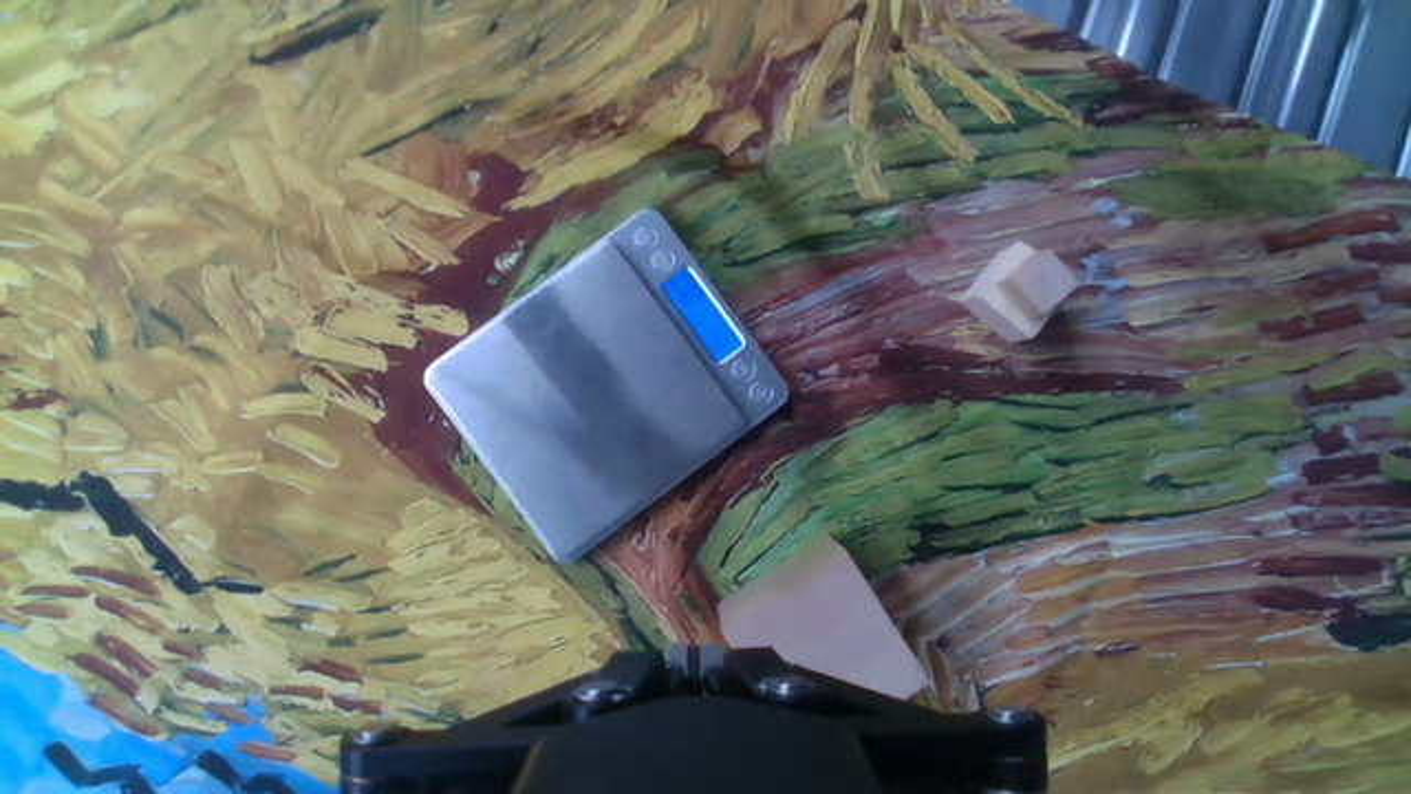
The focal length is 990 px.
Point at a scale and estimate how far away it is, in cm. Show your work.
Location: (605, 387)
Edge pixels: (489, 472), (723, 298)
Span in the image = sqrt((723 - 489)^2 + (472 - 298)^2) = 292 px
True span: about 12.5 cm
Distance = focal length * true span / span in the image = 990 * 12.5 / 292 = 42.4 cm
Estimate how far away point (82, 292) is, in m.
0.436
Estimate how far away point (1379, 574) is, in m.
0.443
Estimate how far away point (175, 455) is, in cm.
43.5
